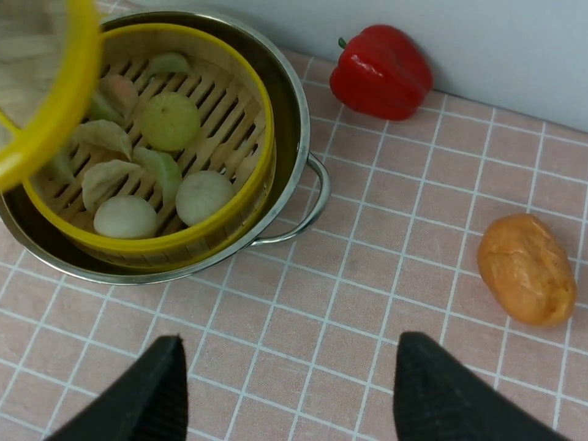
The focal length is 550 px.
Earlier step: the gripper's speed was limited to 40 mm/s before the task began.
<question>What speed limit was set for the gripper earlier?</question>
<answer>The gripper's speed was limited to 40 mm/s.</answer>
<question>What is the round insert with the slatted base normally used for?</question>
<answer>It is normally used for steaming food.</answer>
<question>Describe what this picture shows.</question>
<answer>A metal pot with a yellow-rimmed steamer insert holding dumpling-like pieces sits on a tiled surface, with a red pepper and a brownish-orange lumpy item nearby, a yellow-rimmed object at the upper left and dark gripper fingers at the bottom.</answer>
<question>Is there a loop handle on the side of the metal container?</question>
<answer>Yes, there is a loop handle on its side.</answer>
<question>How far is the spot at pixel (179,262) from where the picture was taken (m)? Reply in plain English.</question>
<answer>It's about 0.446 m away.</answer>
